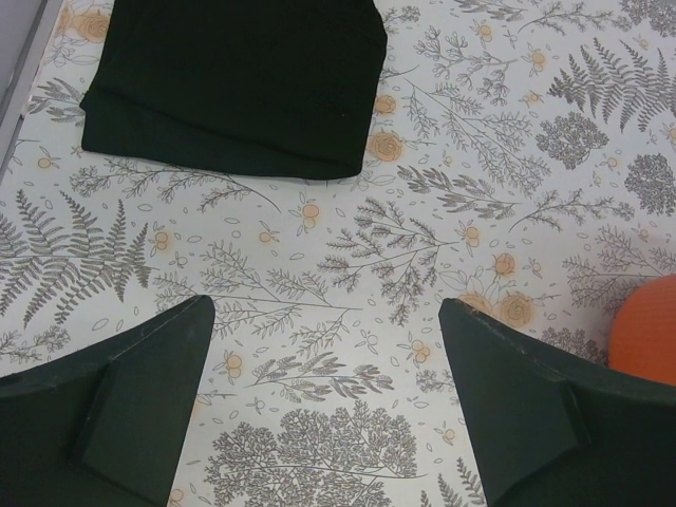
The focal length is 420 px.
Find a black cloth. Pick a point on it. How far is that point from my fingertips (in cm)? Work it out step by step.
Where the fingertips would meet: at (325, 307), depth ≈ 14.9 cm
Black cloth: at (251, 87), depth ≈ 32.9 cm
Forward = object depth - fingertip depth = 32.9 - 14.9 = 18.0 cm
Right of the fingertips ≈ -6.1 cm
Down from the fingertips ≈ -15.4 cm
Total distance = √(forward² + right² + down²) = √(18.0² + (-6.1)² + (-15.4)²) = 24.5 cm
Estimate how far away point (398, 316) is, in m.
0.331
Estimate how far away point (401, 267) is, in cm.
33.9
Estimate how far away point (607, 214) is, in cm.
37.5
